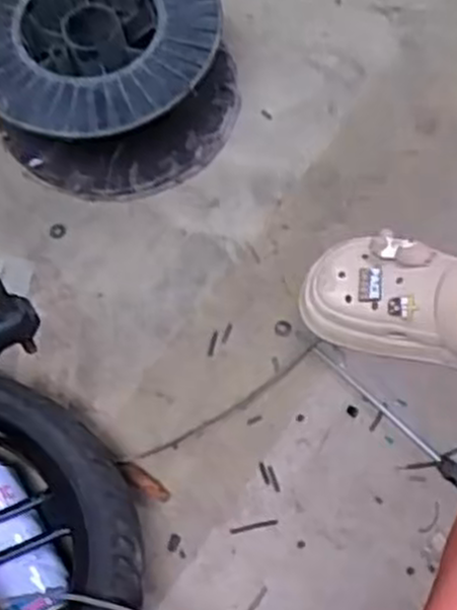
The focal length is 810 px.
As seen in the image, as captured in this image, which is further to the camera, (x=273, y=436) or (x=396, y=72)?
(x=396, y=72)

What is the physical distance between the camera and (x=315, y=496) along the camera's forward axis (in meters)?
0.766

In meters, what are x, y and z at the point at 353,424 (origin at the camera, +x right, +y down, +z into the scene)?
(0.126, 0.120, 0.795)

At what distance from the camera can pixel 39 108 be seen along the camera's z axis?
0.864m

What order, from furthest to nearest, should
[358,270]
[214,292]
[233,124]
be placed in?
[233,124]
[214,292]
[358,270]

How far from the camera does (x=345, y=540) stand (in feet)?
2.436

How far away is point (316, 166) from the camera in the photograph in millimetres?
956

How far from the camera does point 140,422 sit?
2.689ft

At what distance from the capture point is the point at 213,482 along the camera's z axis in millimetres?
780

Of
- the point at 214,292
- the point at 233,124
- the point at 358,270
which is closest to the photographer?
the point at 358,270

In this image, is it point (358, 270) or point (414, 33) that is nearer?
point (358, 270)

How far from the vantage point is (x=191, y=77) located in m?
0.863

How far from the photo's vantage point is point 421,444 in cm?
77.3

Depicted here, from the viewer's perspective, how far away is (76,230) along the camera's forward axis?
938 mm

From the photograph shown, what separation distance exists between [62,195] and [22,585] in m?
0.436

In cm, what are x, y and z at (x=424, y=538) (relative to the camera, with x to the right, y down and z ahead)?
(18.7, 22.3, 73.4)

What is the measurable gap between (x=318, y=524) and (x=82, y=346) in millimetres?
314

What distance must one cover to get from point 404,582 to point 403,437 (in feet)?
0.470

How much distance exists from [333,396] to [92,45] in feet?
1.456

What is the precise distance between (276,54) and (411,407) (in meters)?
0.492

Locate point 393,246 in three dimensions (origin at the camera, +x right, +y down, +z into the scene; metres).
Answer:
(0.163, -0.056, 0.790)

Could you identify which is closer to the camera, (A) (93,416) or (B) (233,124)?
(A) (93,416)

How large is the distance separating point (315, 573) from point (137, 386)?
264mm
